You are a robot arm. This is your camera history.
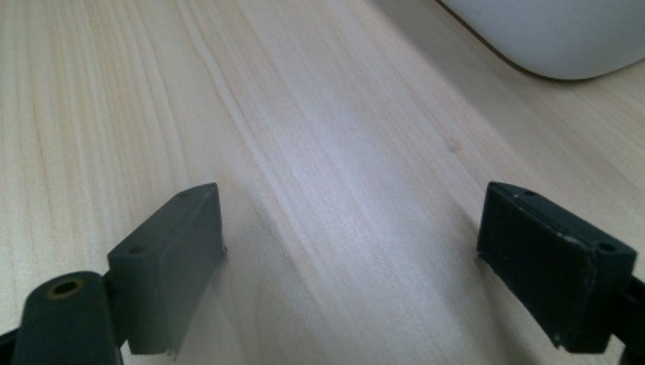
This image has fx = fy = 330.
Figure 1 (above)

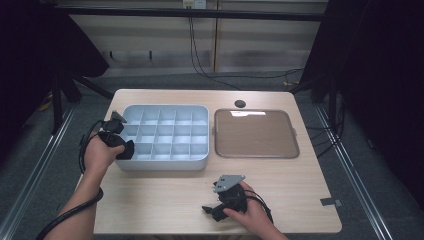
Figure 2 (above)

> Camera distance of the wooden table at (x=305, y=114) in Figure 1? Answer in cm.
12.7 cm
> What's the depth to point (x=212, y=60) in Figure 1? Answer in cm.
14.3 cm
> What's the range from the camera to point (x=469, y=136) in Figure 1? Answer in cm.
12.1 cm
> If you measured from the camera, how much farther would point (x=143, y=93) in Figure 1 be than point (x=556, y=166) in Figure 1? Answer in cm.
2.1 cm
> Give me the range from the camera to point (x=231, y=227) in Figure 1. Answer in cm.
10.6 cm
